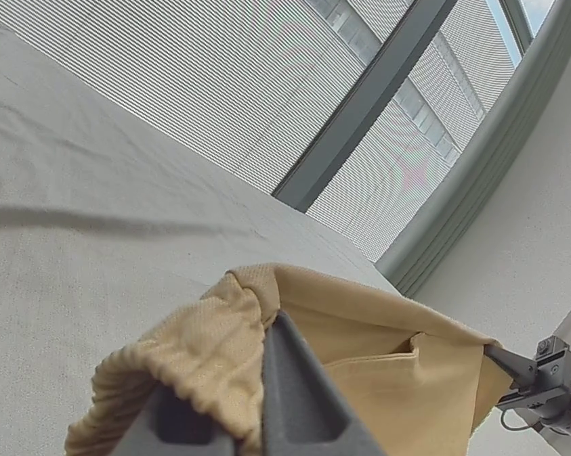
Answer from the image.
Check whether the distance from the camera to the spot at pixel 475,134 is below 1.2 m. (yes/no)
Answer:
No.
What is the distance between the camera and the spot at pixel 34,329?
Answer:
0.22 m.
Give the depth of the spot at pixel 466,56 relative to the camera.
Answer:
1.48 m.
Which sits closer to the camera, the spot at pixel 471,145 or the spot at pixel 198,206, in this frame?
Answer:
The spot at pixel 198,206.
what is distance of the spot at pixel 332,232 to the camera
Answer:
1.55 m.
